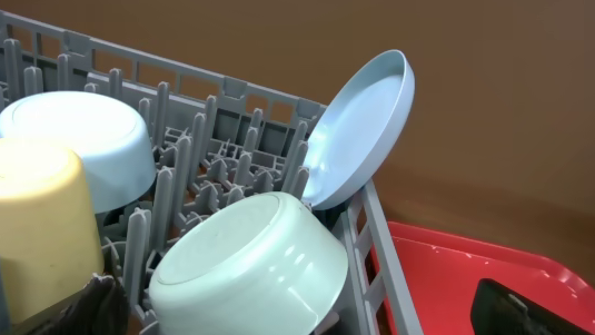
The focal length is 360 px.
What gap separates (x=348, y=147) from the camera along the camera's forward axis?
0.39 metres

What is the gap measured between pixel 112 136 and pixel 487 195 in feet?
1.93

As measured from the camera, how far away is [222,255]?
0.602 feet

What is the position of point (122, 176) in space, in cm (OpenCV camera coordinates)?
(-12.9, 0.7, 26.7)

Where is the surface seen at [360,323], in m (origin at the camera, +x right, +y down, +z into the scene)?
(0.042, 0.102, 0.235)

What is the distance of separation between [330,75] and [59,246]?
1.511 ft

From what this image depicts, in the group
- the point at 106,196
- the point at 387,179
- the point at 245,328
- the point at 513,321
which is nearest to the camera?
the point at 513,321

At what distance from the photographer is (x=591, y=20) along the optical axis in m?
0.51

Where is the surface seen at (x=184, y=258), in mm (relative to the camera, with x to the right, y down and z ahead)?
(-63, 51, 200)

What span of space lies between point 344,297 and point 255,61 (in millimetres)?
410

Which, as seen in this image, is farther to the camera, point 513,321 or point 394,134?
point 394,134

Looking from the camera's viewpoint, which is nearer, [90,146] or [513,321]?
[513,321]

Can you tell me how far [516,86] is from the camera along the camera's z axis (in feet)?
1.84

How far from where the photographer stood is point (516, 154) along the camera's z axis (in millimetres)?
620

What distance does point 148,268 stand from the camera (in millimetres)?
272

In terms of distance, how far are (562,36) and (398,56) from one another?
1.172ft

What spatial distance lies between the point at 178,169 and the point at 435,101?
0.44 meters

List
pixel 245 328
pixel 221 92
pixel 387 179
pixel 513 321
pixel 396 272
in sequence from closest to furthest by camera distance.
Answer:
pixel 513 321 < pixel 245 328 < pixel 396 272 < pixel 221 92 < pixel 387 179

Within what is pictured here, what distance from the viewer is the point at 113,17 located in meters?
0.55

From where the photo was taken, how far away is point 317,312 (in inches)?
6.72

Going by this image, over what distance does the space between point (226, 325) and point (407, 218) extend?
355 mm

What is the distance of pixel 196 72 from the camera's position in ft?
1.43
